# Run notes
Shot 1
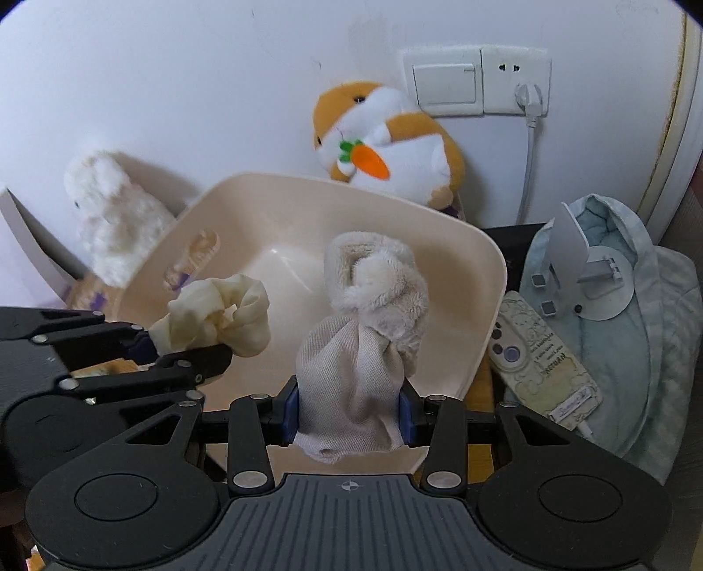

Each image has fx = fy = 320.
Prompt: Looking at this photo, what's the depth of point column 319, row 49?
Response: ~27 centimetres

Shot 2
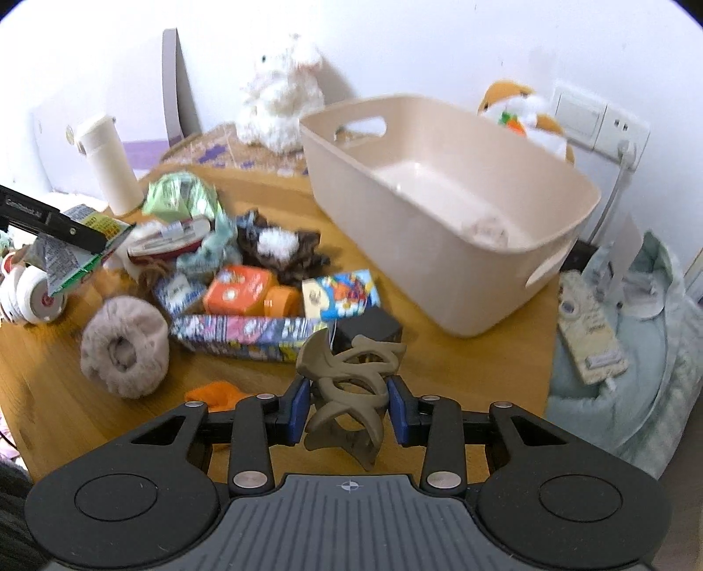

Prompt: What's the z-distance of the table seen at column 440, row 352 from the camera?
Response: ~28 centimetres

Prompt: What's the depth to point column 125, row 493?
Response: ~5 centimetres

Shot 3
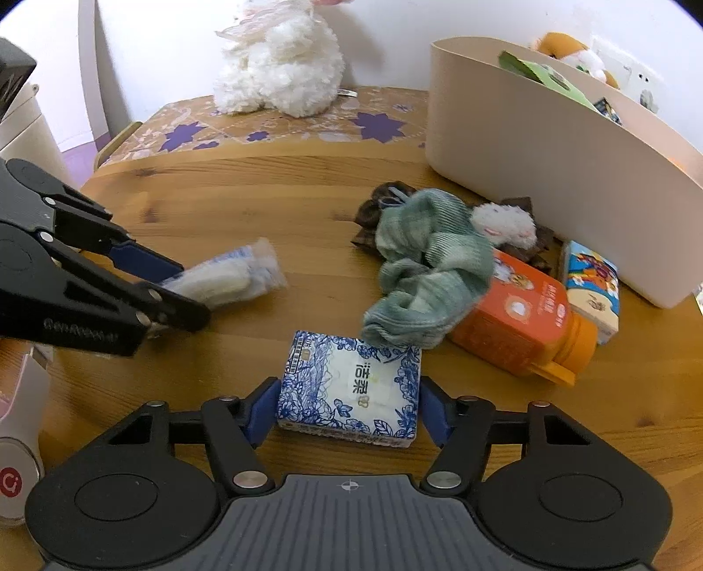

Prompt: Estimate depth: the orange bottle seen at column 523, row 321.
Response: ~15 centimetres

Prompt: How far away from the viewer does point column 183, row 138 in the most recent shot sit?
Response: ~35 centimetres

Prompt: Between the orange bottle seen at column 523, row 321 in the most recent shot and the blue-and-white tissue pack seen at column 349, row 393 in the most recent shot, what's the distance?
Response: ~10 centimetres

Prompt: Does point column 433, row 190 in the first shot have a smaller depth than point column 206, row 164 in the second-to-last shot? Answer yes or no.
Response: Yes

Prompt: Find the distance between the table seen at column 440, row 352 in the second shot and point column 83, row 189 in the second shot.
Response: ~159 centimetres

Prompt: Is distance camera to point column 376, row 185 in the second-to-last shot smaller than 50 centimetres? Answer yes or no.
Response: Yes

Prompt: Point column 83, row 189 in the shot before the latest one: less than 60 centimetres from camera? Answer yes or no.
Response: No

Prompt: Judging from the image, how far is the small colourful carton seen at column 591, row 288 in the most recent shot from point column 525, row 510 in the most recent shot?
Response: ~20 centimetres

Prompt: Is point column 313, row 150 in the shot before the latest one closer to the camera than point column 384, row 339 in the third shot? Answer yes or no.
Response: No

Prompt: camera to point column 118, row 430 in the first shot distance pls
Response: ~7 centimetres

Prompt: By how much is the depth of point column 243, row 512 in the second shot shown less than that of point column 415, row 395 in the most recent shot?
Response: 8 centimetres

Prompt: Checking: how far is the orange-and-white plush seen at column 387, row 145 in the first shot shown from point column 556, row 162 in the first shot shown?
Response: ~28 centimetres

